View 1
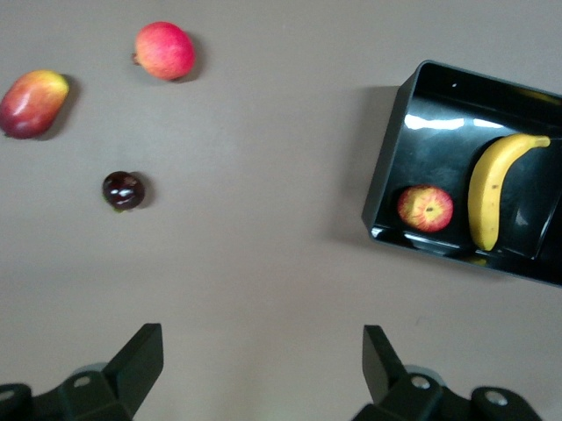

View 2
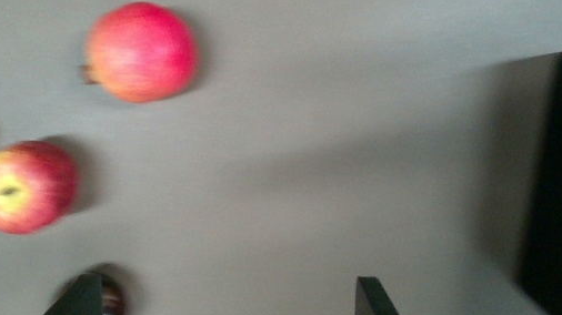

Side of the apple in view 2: left.
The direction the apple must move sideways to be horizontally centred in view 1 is left.
